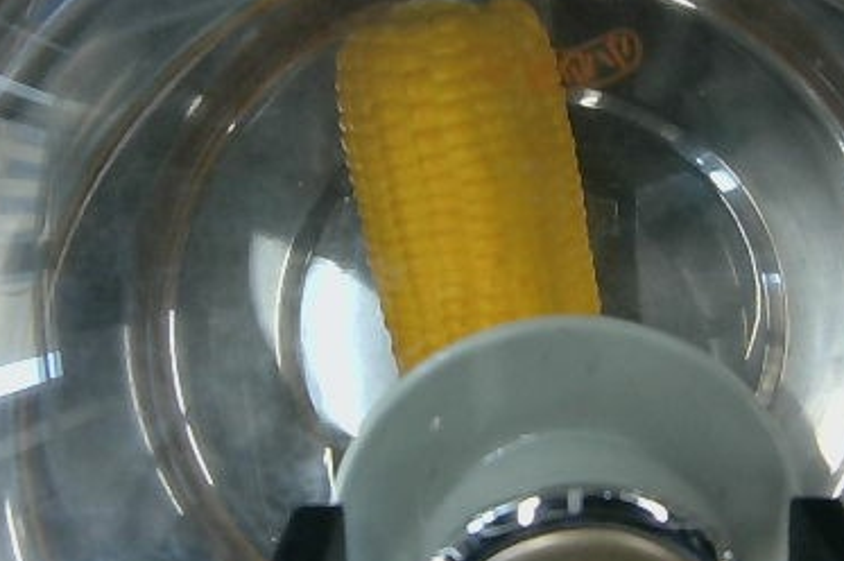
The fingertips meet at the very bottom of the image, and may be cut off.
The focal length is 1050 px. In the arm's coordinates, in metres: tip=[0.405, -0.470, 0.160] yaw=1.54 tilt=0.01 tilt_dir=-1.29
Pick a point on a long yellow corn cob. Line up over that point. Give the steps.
Long yellow corn cob: pixel (451, 98)
Spot straight below the gripper: (564, 546)
Error right in the picture: about -0.020 m
Error up in the picture: about 0.066 m
Picture right, in the arm's axes = (cos(yaw), sin(yaw)) = (cos(1.54), sin(1.54)) = (0.031, 1.000)
Picture up, in the arm's axes = (-sin(yaw), cos(yaw)) = (-1.000, 0.031)
Move = error right * picture right + error up * picture up = -0.020 * (0.031, 1.000) + 0.066 * (-1.000, 0.031) = (-0.067, -0.018) m
Goal = tip + move = (0.405, -0.470) + (-0.067, -0.018) = (0.338, -0.488) m
Distance to move = sqrt((-0.067)^2 + (-0.018)^2) = 0.069 m
Lined up to begin with (within 0.02 m)? 0.069 >= 0.02, so no
